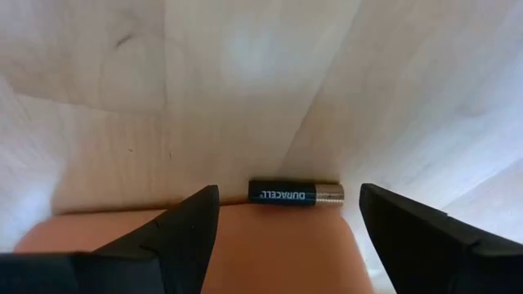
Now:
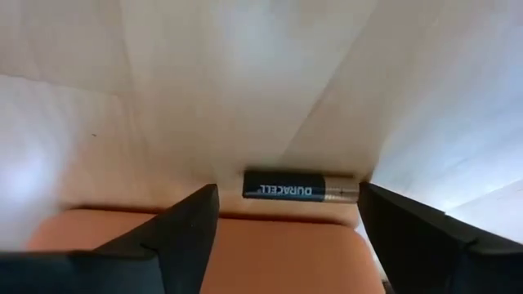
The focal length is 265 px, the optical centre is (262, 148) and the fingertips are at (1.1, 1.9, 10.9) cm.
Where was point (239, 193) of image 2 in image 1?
[245, 199]
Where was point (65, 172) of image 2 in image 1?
[97, 181]
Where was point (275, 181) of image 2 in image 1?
[275, 188]
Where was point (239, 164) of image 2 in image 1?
[245, 172]
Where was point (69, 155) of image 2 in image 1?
[106, 167]
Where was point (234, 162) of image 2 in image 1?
[240, 170]
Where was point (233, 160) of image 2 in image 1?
[239, 168]
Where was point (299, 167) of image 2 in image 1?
[295, 174]
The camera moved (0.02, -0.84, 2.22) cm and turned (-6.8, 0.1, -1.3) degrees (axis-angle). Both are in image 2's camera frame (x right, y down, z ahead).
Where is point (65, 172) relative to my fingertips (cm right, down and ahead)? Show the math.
Match in image 1: (97, 181)
Lens distortion: small
Corrected for the turn = (97, 181) rotated by (6.8, -0.1, 1.3) degrees = (97, 146)
Shift in x = 97 - 65 = 32 px
Pixels from centre = 97 - 262 = -165 px
Depth = (focal length * move right - pixels from centre * move ahead) / shift = (265 * 0.02 - (-165) * 2.22) / 32 = (5.3 - (-366.3)) / 32 = 371.6 / 32 = 11.6 cm
Right of the camera = (x - centre x) * depth / focal length = (65 - 262) * 11.6 / 265 = -8.6 cm
Down from the camera = (y - centre y) * depth / focal length = (172 - 148) * 11.6 / 265 = 1.1 cm
Offset = (right, down, depth) - fingertips = (-8.6, 1.1, 11.6) - (1.1, 1.9, 10.9) = (-9.7, -0.8, 0.7) cm
Between the fingers? no
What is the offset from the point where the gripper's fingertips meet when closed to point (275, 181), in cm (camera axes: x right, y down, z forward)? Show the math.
Match in image 1: (275, 188)
Lens distortion: small
Corrected for the turn = (275, 188) rotated by (6.8, -0.1, 1.3) degrees = (274, 157)
Shift in y = 157 - 181 = -24 px
Pixels from centre = 157 - 148 = 9 px
Depth = (focal length * move down - pixels from centre * move ahead) / shift = (265 * (-0.84) - 9 * 2.22) / (-24) = (-222.6 - 19.98) / (-24) = -242.58 / (-24) = 10.1 cm
Right of the camera = (x - centre x) * depth / focal length = (275 - 262) * 10.1 / 265 = 0.5 cm
Down from the camera = (y - centre y) * depth / focal length = (181 - 148) * 10.1 / 265 = 1.3 cm
Offset = (right, down, depth) - fingertips = (0.5, 1.3, 10.1) - (1.1, 1.9, 10.9) = (-0.6, -0.6, -0.8) cm
Between the fingers? yes
